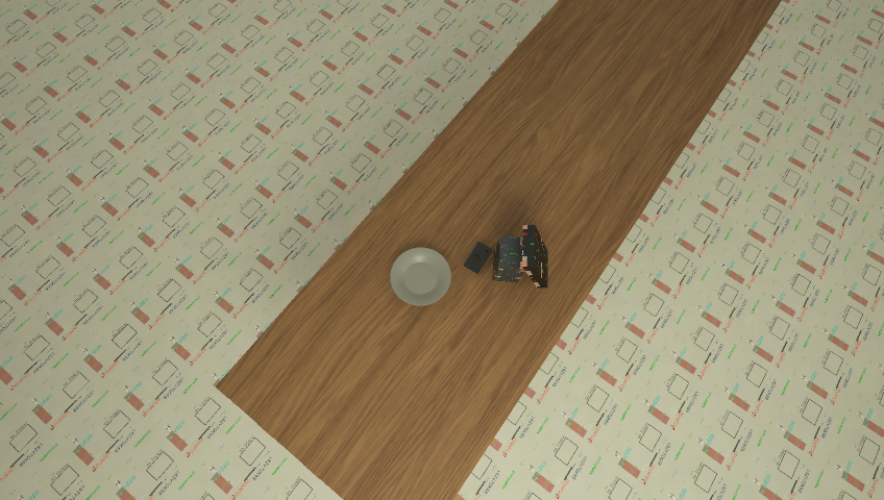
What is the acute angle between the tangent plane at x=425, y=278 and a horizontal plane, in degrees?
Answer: 0
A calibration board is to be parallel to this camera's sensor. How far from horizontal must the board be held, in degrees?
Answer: 19
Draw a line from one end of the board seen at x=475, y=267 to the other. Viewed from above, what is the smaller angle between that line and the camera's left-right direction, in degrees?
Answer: 58
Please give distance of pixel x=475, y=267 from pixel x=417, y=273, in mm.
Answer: 142
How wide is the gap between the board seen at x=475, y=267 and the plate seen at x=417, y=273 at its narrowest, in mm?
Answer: 38
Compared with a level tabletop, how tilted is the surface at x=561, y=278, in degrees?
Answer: 0
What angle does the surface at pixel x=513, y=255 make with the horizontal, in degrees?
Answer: 0
